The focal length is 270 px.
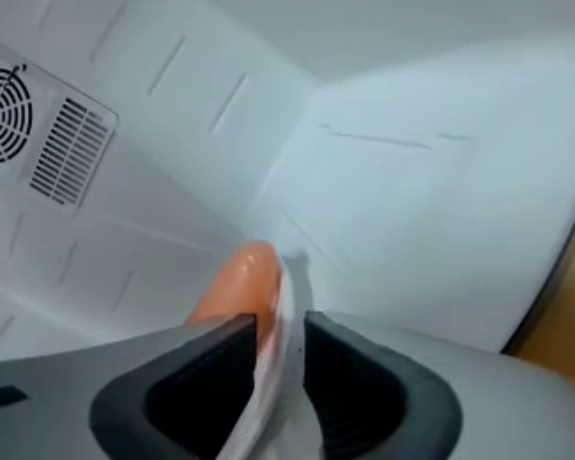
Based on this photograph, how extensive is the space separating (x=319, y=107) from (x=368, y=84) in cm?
5.8

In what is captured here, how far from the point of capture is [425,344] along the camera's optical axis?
7.9 cm

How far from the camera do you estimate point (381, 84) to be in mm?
144

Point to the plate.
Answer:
(252, 420)

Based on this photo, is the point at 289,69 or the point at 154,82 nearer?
the point at 154,82

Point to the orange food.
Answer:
[239,285]

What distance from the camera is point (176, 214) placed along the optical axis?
0.747 ft

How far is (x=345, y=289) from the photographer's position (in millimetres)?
116

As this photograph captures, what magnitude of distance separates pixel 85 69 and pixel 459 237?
0.264 m

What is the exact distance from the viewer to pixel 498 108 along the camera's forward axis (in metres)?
0.078

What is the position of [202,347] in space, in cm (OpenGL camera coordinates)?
(-2.6, -3.8, -8.1)

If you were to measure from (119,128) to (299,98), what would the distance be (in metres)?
0.158

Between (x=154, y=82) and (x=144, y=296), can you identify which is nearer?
(x=154, y=82)

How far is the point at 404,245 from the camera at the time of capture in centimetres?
9.8

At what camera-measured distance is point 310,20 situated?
0.133 meters

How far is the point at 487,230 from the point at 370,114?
0.100 metres

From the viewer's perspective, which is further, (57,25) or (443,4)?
(57,25)

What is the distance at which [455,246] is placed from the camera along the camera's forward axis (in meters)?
0.081

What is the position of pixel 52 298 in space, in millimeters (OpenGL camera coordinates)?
(-234, -79, -218)
